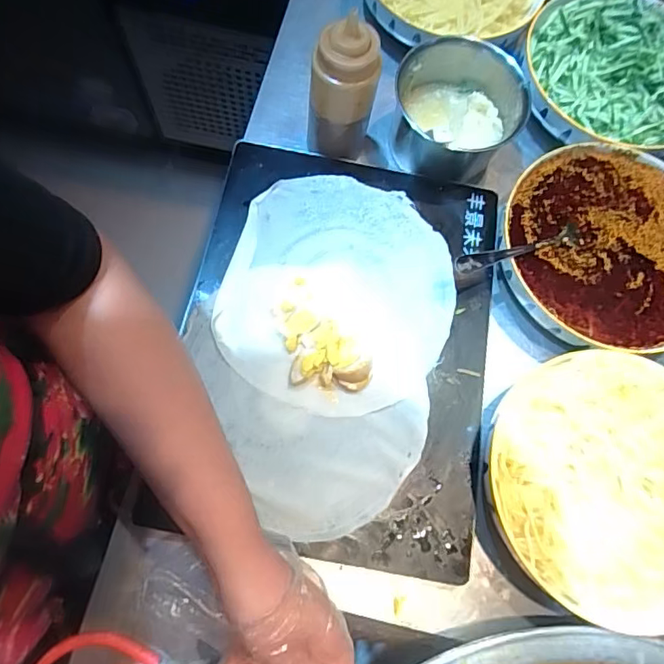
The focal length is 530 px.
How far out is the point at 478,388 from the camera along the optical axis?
20.52 inches

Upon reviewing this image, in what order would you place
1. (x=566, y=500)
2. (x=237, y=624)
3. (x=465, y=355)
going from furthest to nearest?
(x=465, y=355), (x=566, y=500), (x=237, y=624)

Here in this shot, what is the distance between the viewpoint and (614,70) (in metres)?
0.569

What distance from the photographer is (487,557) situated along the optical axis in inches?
20.06

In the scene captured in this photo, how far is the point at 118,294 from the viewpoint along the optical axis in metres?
0.334

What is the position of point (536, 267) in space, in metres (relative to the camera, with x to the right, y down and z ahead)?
(0.205, -0.066, 0.526)

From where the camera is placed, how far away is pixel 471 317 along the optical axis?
1.766ft

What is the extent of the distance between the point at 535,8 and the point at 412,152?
242 millimetres

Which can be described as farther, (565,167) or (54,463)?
(565,167)

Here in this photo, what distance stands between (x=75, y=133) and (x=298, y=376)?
1290 millimetres

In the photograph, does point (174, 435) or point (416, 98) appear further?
point (416, 98)

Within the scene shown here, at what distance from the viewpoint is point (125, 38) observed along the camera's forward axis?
3.331ft

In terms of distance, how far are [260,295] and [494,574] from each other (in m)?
0.339

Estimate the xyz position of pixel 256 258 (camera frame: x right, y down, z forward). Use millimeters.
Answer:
(-77, -77, 537)

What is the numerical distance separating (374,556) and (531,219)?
0.360 metres

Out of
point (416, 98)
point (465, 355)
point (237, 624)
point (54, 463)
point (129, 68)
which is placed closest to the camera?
point (237, 624)

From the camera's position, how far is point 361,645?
19.36 inches

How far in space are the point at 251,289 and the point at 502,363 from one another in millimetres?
275

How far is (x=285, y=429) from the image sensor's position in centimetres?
49.7

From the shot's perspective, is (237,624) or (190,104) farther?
(190,104)

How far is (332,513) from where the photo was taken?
0.483 meters

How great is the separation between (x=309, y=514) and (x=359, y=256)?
256mm

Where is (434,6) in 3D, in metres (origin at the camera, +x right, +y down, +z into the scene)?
(0.119, -0.378, 0.580)
